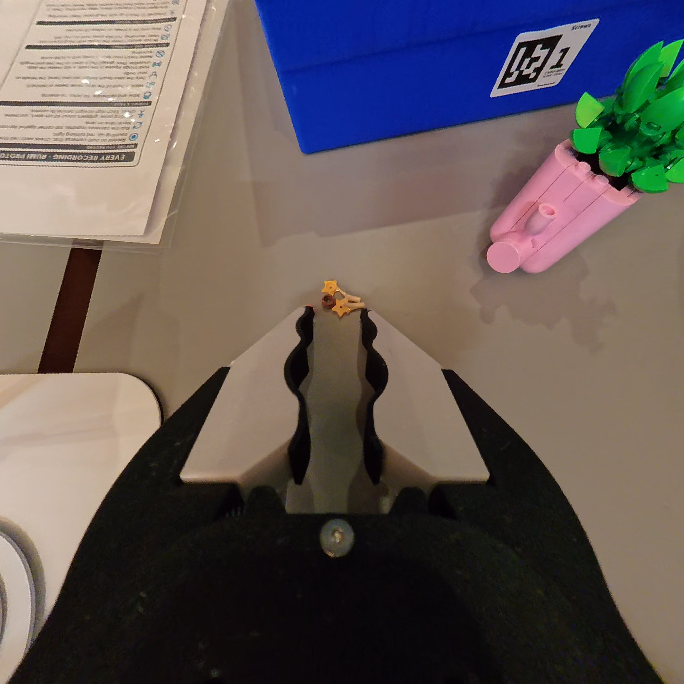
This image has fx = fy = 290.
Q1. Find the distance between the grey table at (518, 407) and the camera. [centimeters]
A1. 14.2 cm

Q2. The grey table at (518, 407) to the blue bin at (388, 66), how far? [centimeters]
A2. 17.9 cm

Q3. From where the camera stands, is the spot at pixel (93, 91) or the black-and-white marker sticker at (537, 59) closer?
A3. the black-and-white marker sticker at (537, 59)

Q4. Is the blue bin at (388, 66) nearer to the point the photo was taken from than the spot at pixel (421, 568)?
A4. no

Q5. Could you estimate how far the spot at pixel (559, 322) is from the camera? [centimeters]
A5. 15.1 cm

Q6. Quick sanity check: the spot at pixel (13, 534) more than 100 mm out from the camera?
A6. yes

